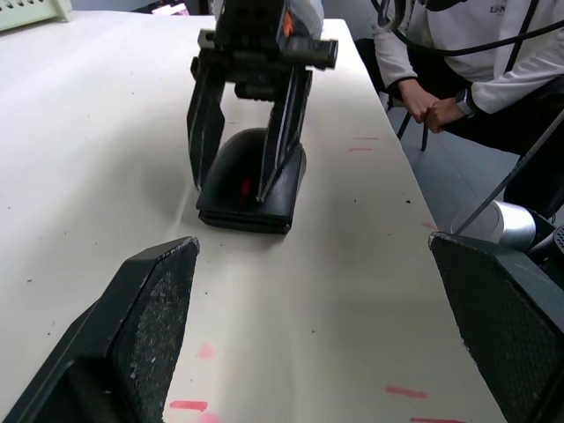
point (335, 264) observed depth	19 cm
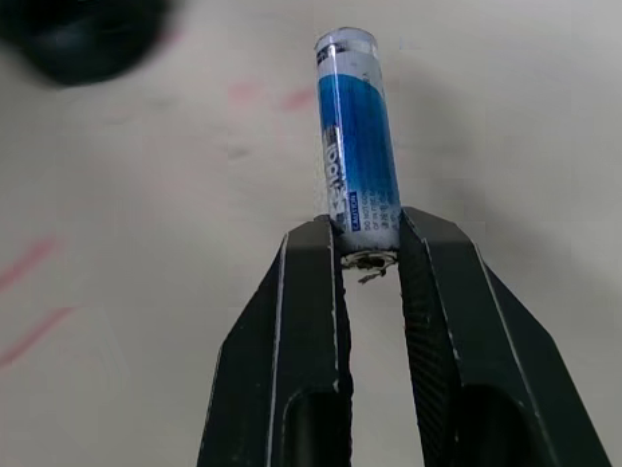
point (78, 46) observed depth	17 cm
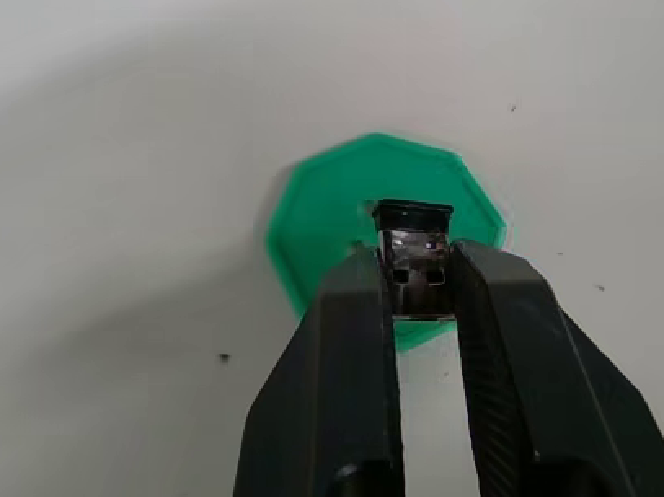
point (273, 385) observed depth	7 cm
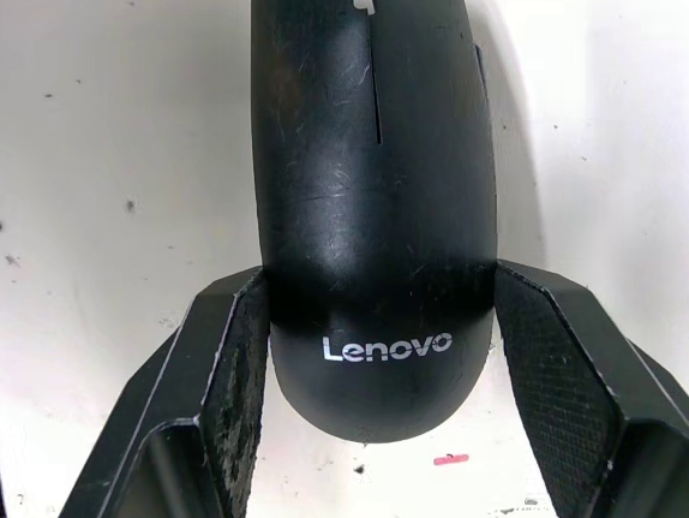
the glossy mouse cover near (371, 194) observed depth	9 cm
